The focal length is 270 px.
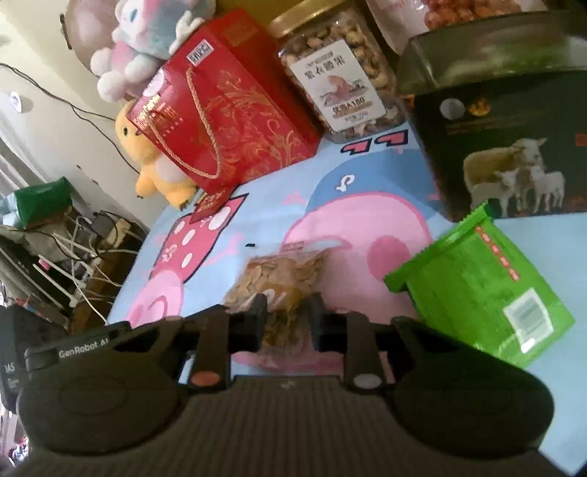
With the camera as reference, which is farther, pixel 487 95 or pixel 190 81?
pixel 190 81

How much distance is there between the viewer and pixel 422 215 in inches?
6.19

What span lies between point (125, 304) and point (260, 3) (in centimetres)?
49.9

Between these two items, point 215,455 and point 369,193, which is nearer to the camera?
point 215,455

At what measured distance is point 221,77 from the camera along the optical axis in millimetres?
242

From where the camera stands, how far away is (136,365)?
0.182 feet

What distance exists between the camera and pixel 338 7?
18.1 centimetres

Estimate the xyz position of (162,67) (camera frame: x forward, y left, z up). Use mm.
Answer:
(244, 143, 192)

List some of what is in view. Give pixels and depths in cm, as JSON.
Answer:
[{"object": "red gift box", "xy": [235, 120], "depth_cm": 28.6}, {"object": "light blue cartoon sheet", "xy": [348, 190], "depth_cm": 21.9}, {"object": "green snack pouch", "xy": [487, 289], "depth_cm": 9.1}]

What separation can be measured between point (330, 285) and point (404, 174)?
3.97 inches

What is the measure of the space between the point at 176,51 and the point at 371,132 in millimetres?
227

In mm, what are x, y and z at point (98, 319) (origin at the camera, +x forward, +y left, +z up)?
(519, 456, -200)

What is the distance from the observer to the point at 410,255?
0.146 m

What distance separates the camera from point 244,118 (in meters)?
0.283

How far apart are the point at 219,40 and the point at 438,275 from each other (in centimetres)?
26.9

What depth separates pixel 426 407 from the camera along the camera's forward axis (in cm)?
4.3

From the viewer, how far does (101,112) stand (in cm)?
51.5

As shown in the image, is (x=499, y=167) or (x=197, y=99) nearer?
(x=499, y=167)
